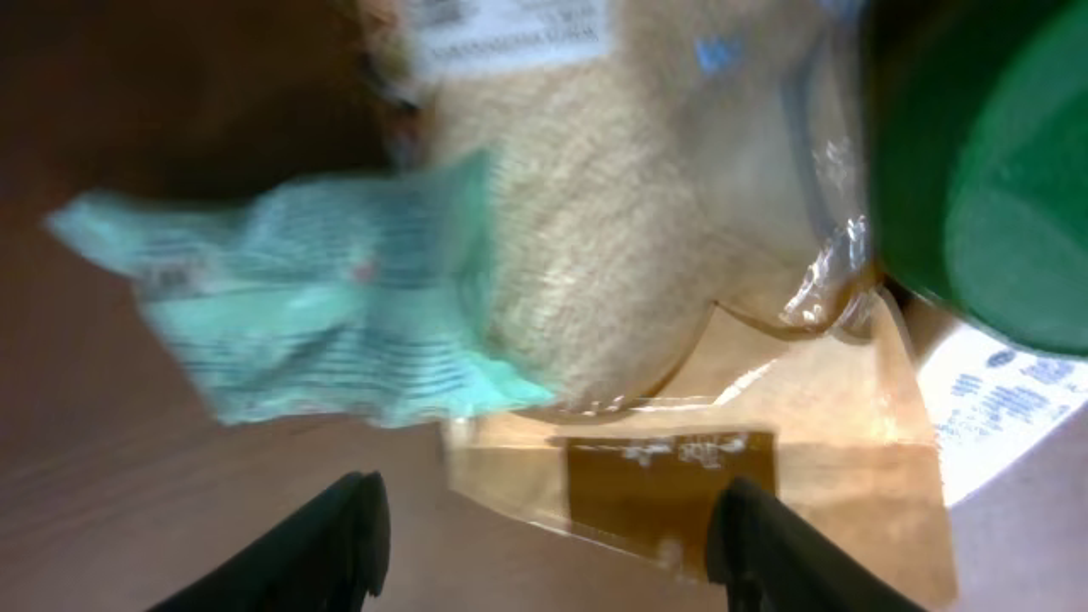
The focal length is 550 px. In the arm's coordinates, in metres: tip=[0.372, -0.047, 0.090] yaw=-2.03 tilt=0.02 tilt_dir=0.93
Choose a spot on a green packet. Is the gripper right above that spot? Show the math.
Green packet: at (315, 288)
Where the gripper would land: (545, 290)
Error right in the image ~ -0.060 m
Error up in the image ~ 0.014 m
Image right, in the arm's axes = (cos(yaw), sin(yaw)) = (cos(-2.03), sin(-2.03)) = (-0.443, -0.896)
Image up, in the arm's axes = (-sin(yaw), cos(yaw)) = (0.896, -0.443)
Move = error right * image right + error up * image up = -0.060 * (-0.443, -0.896) + 0.014 * (0.896, -0.443) = (0.039, 0.048) m
Goal = tip + move = (0.372, -0.047) + (0.039, 0.048) = (0.411, 0.001) m
Distance to move = sqrt(0.039**2 + 0.048**2) = 0.062 m
Lined up (within 0.02 m)? 0.062 >= 0.02, so no
